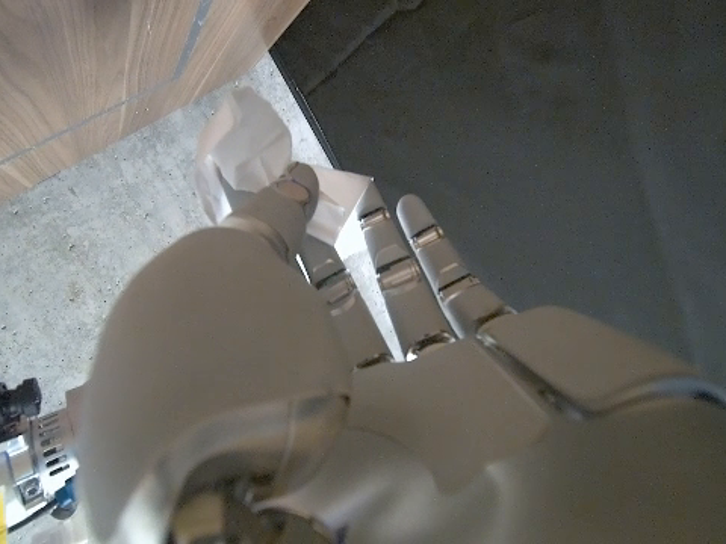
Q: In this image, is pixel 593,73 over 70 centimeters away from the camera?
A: nope
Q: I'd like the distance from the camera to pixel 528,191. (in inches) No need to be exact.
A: approximately 22 inches
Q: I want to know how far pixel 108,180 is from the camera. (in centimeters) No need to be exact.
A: approximately 66 centimeters
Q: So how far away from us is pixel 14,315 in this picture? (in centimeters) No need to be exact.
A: approximately 58 centimeters
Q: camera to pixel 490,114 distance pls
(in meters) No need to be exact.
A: approximately 0.52 meters
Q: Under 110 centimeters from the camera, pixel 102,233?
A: yep
